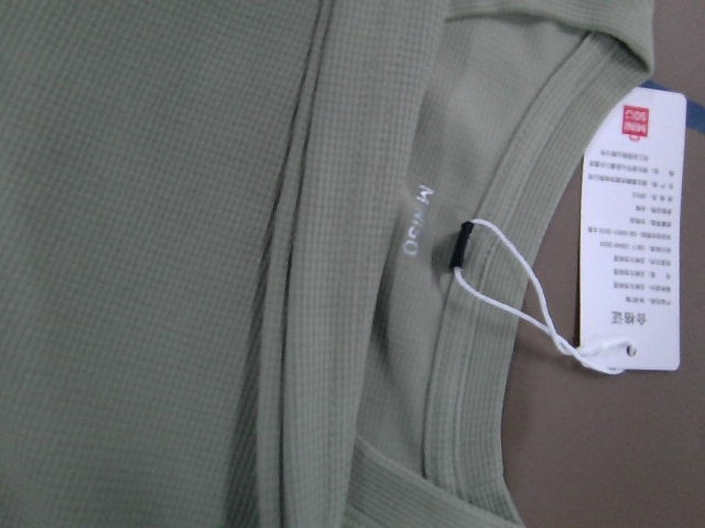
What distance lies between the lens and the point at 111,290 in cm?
14.1

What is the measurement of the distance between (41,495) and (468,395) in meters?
0.124

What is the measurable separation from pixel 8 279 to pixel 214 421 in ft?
0.220

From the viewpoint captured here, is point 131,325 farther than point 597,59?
No

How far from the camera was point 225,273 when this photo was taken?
0.144 meters

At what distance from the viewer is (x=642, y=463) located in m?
0.176

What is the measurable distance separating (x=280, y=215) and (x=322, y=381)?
5.1 cm

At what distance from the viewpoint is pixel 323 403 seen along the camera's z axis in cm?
15.1

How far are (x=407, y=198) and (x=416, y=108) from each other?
0.029 meters

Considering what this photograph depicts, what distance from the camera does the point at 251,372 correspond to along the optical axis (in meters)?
0.142

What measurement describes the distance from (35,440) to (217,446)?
0.048m

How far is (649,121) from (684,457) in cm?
12.0

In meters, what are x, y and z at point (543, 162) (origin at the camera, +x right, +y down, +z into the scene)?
(0.064, -0.034, 0.171)

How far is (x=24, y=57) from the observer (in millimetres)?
138

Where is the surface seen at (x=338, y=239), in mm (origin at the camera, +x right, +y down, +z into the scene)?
(-5, -7, 151)

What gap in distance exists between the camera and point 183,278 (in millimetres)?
143

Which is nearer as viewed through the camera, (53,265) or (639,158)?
(53,265)

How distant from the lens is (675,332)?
0.590 feet

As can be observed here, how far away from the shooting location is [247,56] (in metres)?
0.150

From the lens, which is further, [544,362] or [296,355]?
[544,362]

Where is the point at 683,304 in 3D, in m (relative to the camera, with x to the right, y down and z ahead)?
(0.118, 0.015, 0.182)
